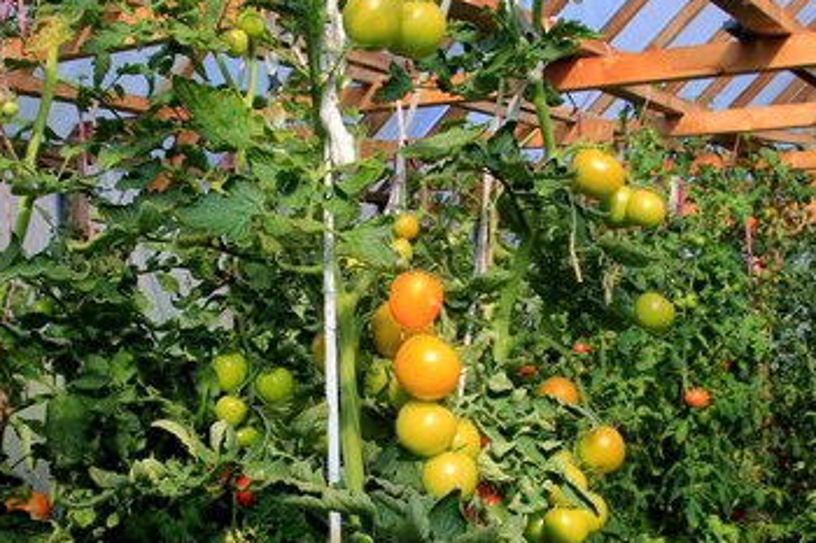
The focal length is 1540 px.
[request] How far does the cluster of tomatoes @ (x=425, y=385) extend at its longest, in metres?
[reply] about 0.24 meters
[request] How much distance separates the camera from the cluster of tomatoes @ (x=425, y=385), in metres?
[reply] about 1.57 meters
